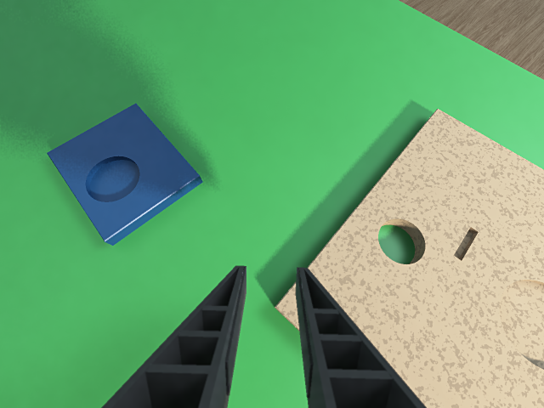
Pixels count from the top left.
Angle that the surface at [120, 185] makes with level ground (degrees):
0
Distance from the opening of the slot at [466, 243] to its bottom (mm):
4
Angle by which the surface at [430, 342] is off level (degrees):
0
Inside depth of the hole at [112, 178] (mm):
4
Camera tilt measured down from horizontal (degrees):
67
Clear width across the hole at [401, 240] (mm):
24
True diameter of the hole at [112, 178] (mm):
30
